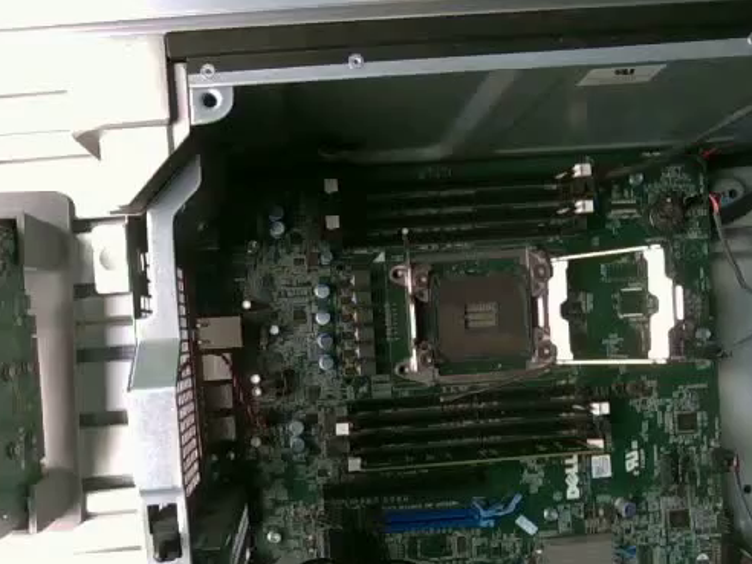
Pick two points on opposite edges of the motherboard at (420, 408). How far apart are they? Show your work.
True span ≈ 28.9 cm
Edges: (235, 418), (716, 394)
Span in pixels = √((716 − 235)² + (418 − 394)²) = 482 px
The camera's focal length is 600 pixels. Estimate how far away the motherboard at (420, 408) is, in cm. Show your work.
Distance from the camera = focal length × true span / span in pixels = 600 × 28.9 / 482 = 36.0 cm
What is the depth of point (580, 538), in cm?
35.8
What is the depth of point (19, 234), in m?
0.324
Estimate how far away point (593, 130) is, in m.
0.316
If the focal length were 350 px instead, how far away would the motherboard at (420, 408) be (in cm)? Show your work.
Distance from the camera = focal length × true span / span in pixels = 350 × 28.9 / 482 = 21.0 cm
